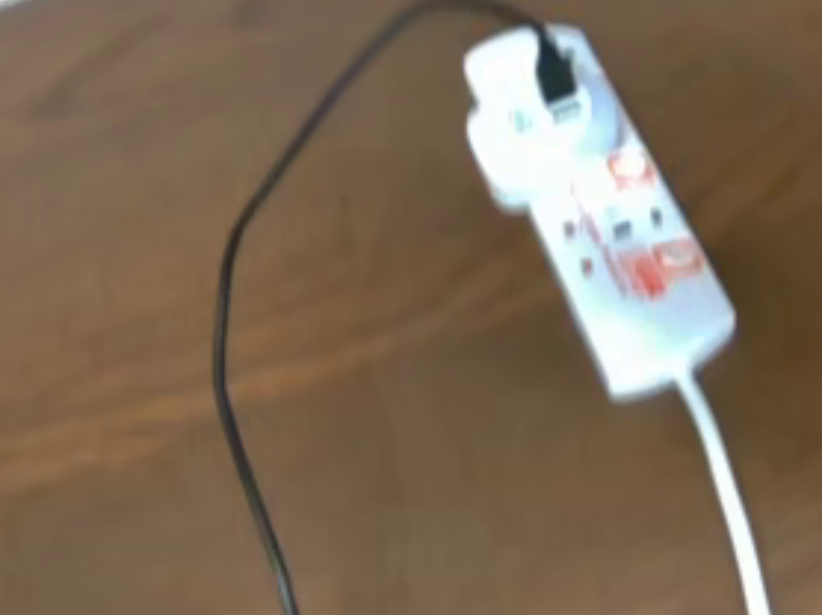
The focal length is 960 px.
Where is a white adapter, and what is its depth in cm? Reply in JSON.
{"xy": [563, 155], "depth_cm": 44.3}
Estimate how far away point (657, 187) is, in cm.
45.8
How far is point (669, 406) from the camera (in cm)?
43.5
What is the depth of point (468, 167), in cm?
51.2
